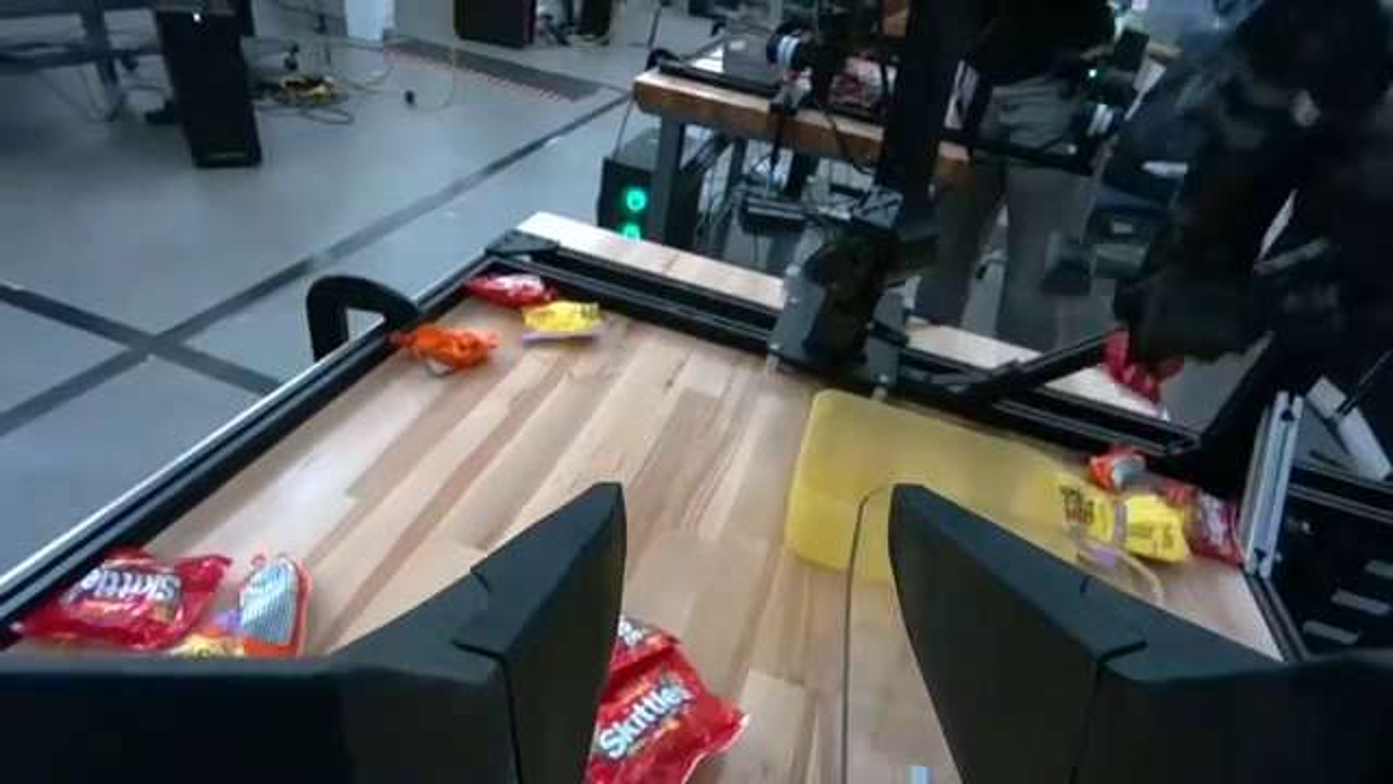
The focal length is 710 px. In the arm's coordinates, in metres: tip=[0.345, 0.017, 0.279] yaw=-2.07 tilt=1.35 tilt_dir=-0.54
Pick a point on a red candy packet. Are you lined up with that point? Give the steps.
Red candy packet: pixel (133, 606)
Spot straight below the gripper: below the picture
Offset right in the picture ≈ -0.271 m
Offset up in the picture ≈ 0.168 m
Picture right, in the arm's axes = (cos(yaw), sin(yaw)) = (cos(-2.07), sin(-2.07)) = (-0.479, -0.878)
Picture up, in the arm's axes = (-sin(yaw), cos(yaw)) = (0.878, -0.479)
Move = offset right × picture right + offset up × picture up = -0.271 × (-0.479, -0.878) + 0.168 × (0.878, -0.479) = (0.277, 0.157) m
Goal = tip + move = (0.345, 0.017) + (0.277, 0.157) = (0.622, 0.174) m
Length of the move = √(0.277² + 0.157²) = 0.318 m
Lined up (within 0.02 m)? 0.318 ≥ 0.02, so no
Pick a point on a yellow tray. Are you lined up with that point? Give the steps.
Yellow tray: pixel (878, 445)
Spot straight below the gripper: below the picture
Offset right in the picture ≈ 0.155 m
Offset up in the picture ≈ 0.338 m
Picture right, in the arm's axes = (cos(yaw), sin(yaw)) = (cos(-2.07), sin(-2.07)) = (-0.479, -0.878)
Picture up, in the arm's axes = (-sin(yaw), cos(yaw)) = (0.878, -0.479)
Move = offset right × picture right + offset up × picture up = 0.155 × (-0.479, -0.878) + 0.338 × (0.878, -0.479) = (0.223, -0.298) m
Goal = tip + move = (0.345, 0.017) + (0.223, -0.298) = (0.568, -0.281) m
Length of the move = √(0.223² + (-0.298)²) = 0.372 m
Lined up (within 0.02 m)? 0.372 ≥ 0.02, so no
